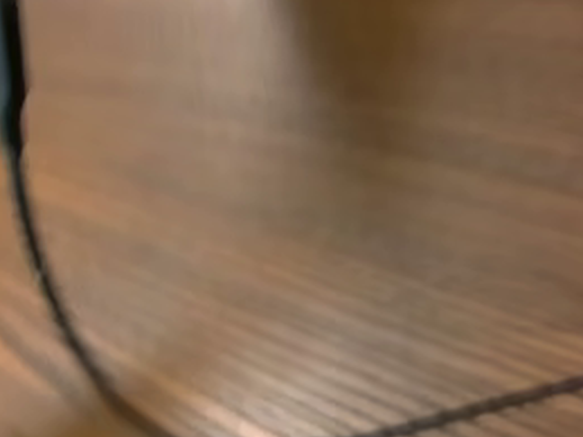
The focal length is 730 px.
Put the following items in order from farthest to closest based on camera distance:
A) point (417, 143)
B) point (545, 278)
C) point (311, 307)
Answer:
point (311, 307) → point (417, 143) → point (545, 278)

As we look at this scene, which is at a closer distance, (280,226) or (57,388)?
(280,226)

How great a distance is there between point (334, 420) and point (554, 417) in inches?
3.65

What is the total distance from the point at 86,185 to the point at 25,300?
0.317 ft

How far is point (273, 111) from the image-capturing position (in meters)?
0.332

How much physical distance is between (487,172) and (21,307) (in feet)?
0.990

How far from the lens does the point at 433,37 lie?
292mm

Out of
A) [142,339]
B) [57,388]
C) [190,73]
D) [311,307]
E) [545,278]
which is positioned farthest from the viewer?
[57,388]

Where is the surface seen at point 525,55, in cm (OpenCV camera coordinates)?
(8.2, -5.8, 27.5)

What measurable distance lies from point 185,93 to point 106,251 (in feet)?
0.338

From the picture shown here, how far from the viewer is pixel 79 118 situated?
0.399 meters

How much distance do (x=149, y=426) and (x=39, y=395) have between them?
0.314ft

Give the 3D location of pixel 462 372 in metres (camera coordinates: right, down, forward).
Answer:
(0.066, 0.061, 0.298)

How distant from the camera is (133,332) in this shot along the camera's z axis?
0.394 meters

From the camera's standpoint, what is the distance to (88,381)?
0.418m

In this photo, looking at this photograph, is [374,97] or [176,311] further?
[176,311]

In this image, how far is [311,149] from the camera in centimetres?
32.4

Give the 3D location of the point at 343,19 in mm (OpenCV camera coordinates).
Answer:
(20, -83, 310)

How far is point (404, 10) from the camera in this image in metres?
0.296

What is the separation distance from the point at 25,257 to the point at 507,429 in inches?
11.55

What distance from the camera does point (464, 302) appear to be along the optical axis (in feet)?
0.968

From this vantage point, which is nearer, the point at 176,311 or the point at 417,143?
the point at 417,143

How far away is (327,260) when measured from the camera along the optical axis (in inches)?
12.80
